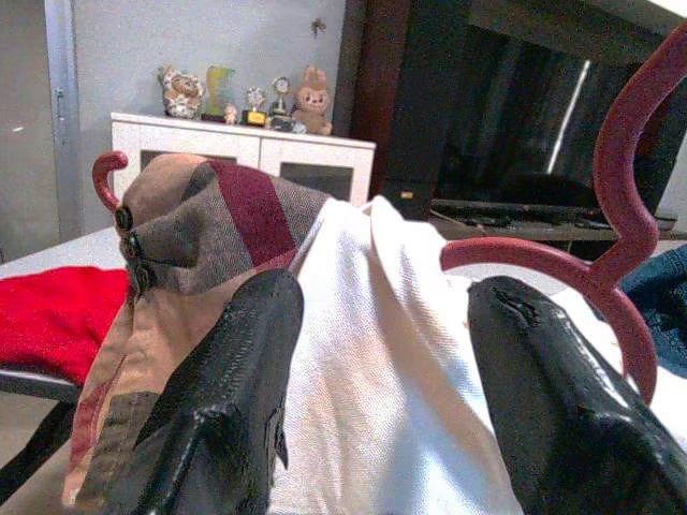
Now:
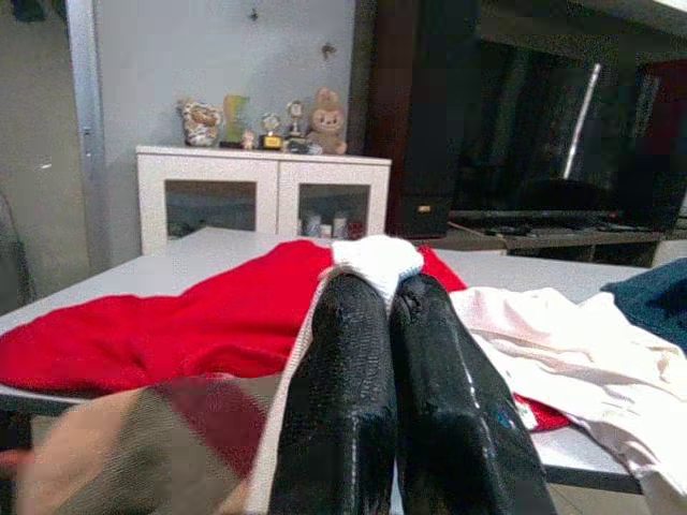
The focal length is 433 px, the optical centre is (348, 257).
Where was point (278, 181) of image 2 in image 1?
[259, 159]
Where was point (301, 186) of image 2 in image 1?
[283, 165]
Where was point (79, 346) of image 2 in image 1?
[31, 316]
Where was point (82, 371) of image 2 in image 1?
[30, 343]
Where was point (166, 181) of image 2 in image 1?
[143, 152]
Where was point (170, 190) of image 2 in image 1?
[146, 161]
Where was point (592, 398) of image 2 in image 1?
hidden
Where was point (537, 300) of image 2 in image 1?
hidden
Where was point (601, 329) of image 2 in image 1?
hidden
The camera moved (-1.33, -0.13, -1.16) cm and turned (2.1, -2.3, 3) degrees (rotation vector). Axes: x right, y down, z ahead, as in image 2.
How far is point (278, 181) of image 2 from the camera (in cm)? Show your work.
Match in image 1: (259, 159)
Lens distortion: small
Without the rotation = (259, 159) rotated by (-2.1, 2.3, -3) degrees = (273, 180)
Disparity in x = 273 − 278 = -5 px, too small to triangulate
Depth ≈ 126.2 cm
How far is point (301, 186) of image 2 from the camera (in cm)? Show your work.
Match in image 1: (283, 165)
Lens distortion: small
Without the rotation = (283, 165) rotated by (-2.1, 2.3, -3) degrees = (297, 185)
Disparity in x = 297 − 301 = -4 px, too small to triangulate
Depth ≈ 130.5 cm
